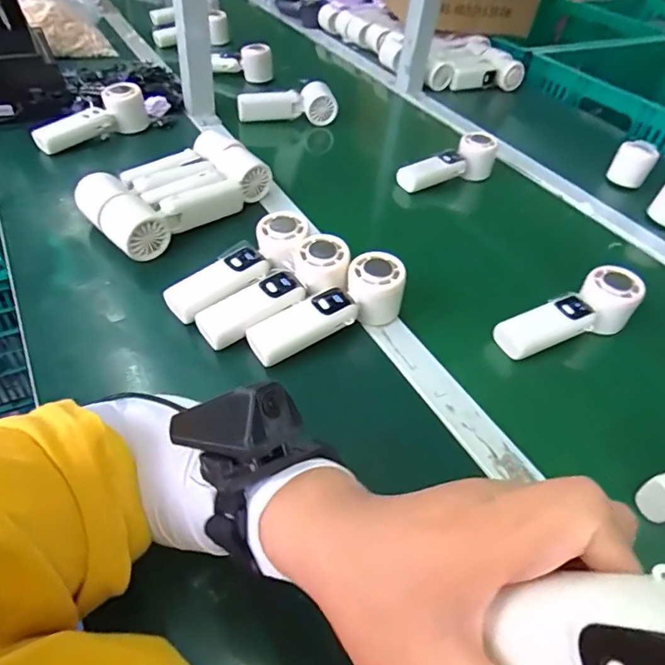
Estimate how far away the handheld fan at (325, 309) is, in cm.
49.1
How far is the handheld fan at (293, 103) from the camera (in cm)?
84.7
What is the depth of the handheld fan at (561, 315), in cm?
51.3
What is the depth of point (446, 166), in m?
0.72
